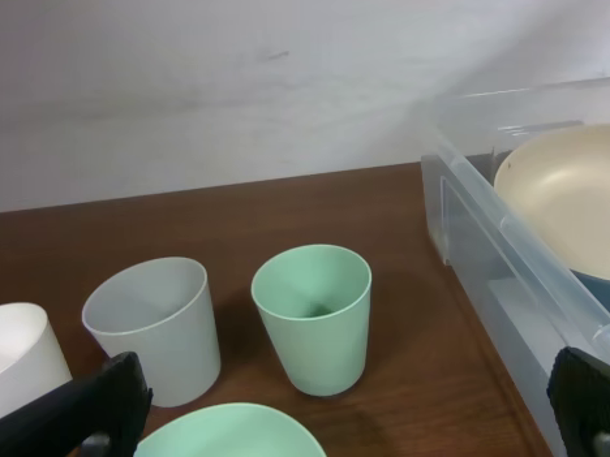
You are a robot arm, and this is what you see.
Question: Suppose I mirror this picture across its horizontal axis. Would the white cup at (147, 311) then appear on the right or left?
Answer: left

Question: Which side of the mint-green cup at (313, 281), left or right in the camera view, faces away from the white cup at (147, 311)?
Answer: right

